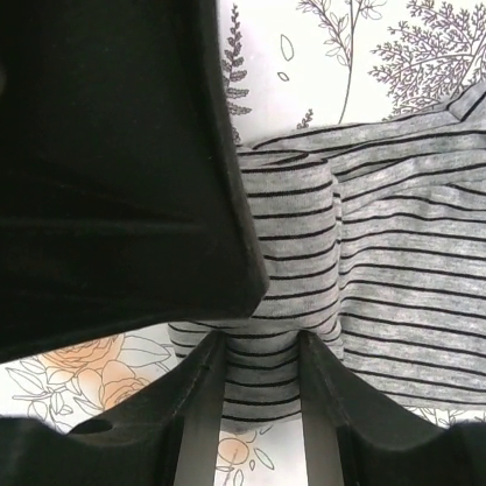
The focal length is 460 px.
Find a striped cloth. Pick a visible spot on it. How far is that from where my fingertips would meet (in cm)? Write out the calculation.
Where the fingertips would meet: pixel (261, 342), depth ≈ 14.9 cm
Striped cloth: pixel (453, 243), depth ≈ 14.5 cm
Ahead = object depth − fingertip depth = 14.5 − 14.9 = -0.4 cm
Right of the fingertips ≈ 6.1 cm
Down from the fingertips ≈ -3.2 cm
Distance = √(ahead² + right² + down²) = √((-0.4)² + 6.1² + (-3.2)²) = 6.9 cm
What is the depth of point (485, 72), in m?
0.148
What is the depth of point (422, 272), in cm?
14.7
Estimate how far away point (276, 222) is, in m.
0.132
